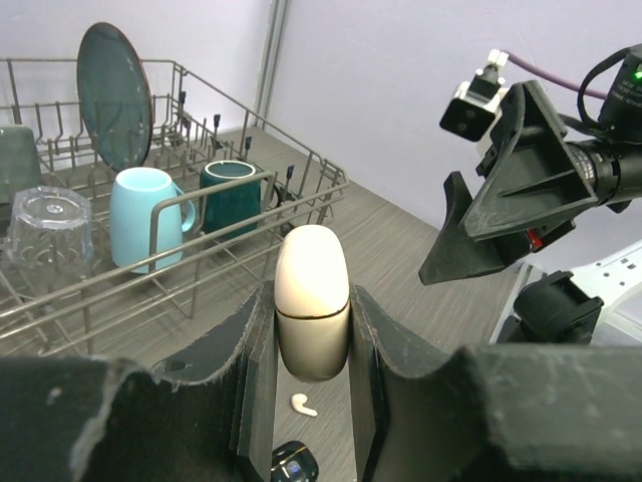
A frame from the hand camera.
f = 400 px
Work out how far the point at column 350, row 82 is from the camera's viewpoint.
860mm
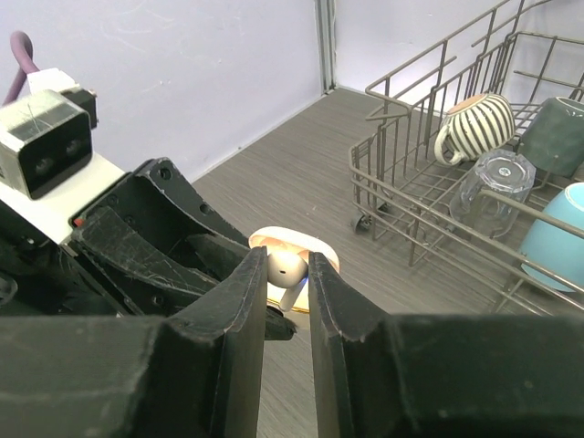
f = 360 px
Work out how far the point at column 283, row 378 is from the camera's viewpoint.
418mm
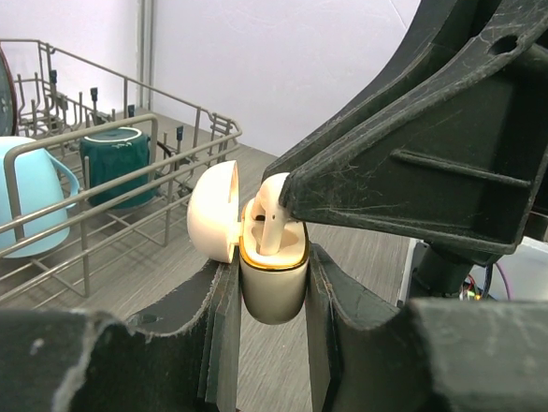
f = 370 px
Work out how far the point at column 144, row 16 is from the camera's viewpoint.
857mm
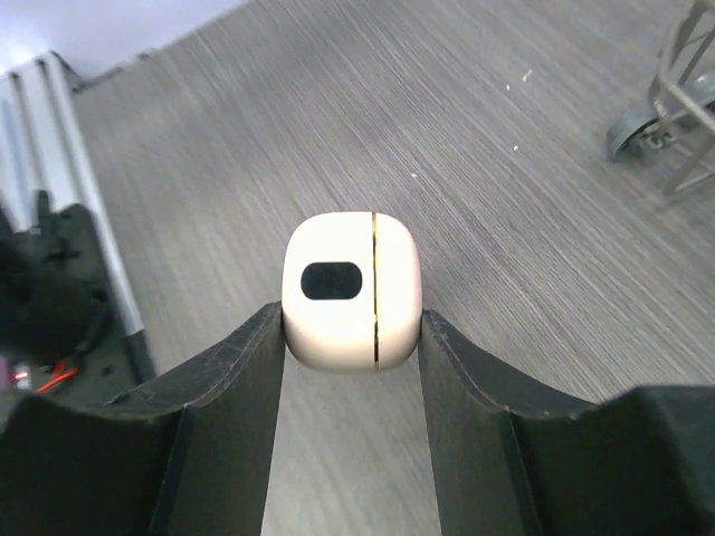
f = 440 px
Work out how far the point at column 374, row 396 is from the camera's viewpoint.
254mm
